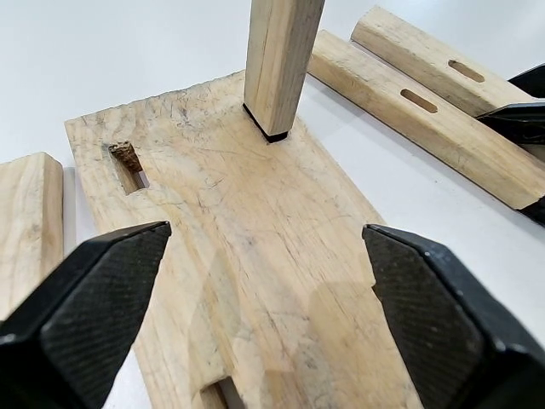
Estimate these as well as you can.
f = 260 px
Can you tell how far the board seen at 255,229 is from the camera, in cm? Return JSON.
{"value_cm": 13.8}

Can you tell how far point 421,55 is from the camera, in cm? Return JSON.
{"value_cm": 23.6}

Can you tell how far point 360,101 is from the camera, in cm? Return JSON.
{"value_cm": 22.4}

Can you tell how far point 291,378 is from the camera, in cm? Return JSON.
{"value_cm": 10.7}

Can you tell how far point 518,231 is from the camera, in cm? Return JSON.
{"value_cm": 19.1}

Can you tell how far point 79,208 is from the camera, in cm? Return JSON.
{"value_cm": 16.4}

